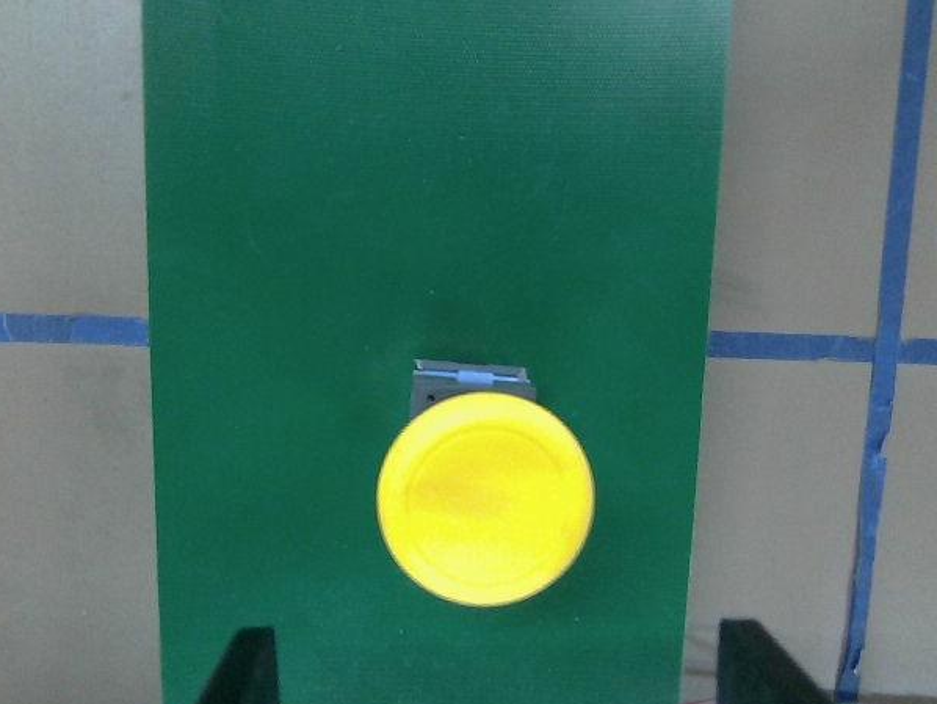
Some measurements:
finger alignment to the yellow cap - Left: 0.002 metres, up: 0.032 metres.
depth reading for the yellow cap - 0.153 metres.
